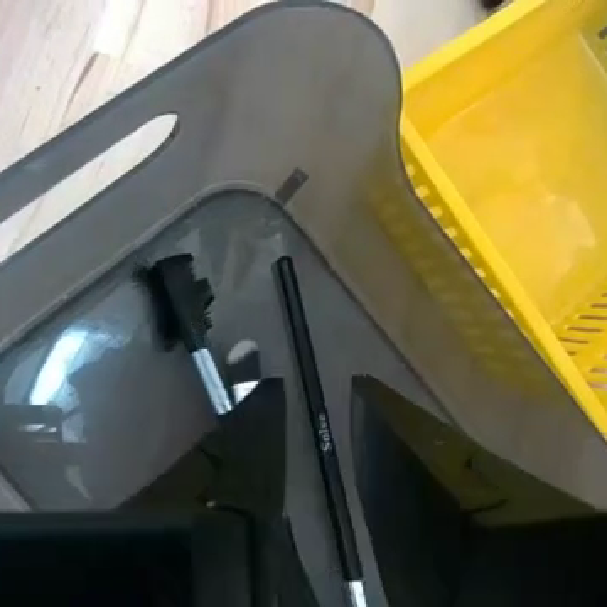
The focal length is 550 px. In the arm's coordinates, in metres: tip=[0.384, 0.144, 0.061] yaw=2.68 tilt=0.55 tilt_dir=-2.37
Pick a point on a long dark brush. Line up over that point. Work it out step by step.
Long dark brush: pixel (292, 321)
Going straight down, the gripper lands at: (263, 403)
Offset right in the picture ≈ 0.010 m
Offset up in the picture ≈ 0.027 m
Picture right, in the arm's axes = (cos(yaw), sin(yaw)) = (cos(2.68), sin(2.68)) = (-0.895, 0.445)
Picture up, in the arm's axes = (-sin(yaw), cos(yaw)) = (-0.445, -0.895)
Move = offset right × picture right + offset up × picture up = 0.010 × (-0.895, 0.445) + 0.027 × (-0.445, -0.895) = (-0.021, -0.020) m
Goal = tip + move = (0.384, 0.144) + (-0.021, -0.020) = (0.363, 0.124) m
Length of the move = √((-0.021)² + (-0.020)²) = 0.029 m
Already lined up (within 0.02 m)? 0.029 ≥ 0.02, so no
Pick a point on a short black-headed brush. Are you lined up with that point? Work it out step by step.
Short black-headed brush: pixel (184, 304)
Going straight down, the gripper lands at: (263, 403)
Offset right in the picture ≈ -0.026 m
Offset up in the picture ≈ 0.030 m
Picture right, in the arm's axes = (cos(yaw), sin(yaw)) = (cos(2.68), sin(2.68)) = (-0.895, 0.445)
Picture up, in the arm's axes = (-sin(yaw), cos(yaw)) = (-0.445, -0.895)
Move = offset right × picture right + offset up × picture up = -0.026 × (-0.895, 0.445) + 0.030 × (-0.445, -0.895) = (0.010, -0.038) m
Goal = tip + move = (0.384, 0.144) + (0.010, -0.038) = (0.394, 0.106) m
Length of the move = √(0.010² + (-0.038)²) = 0.039 m
Lined up (within 0.02 m)? 0.039 ≥ 0.02, so no
